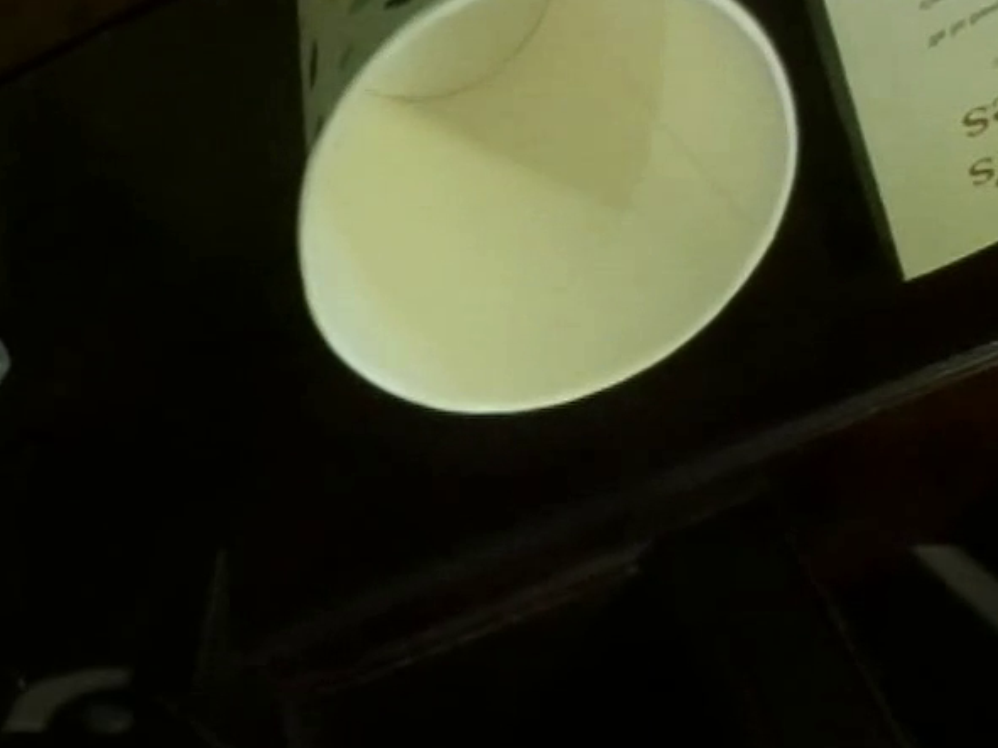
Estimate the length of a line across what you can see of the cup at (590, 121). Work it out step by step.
True size ≈ 8.2 cm
Opposite edges: (307, 123), (795, 120)
Apparent size = √((795 - 307)² + (123 - 120)²) = 488 px
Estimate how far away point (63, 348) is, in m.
0.36
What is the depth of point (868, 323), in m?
0.40
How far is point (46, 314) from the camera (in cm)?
35.2
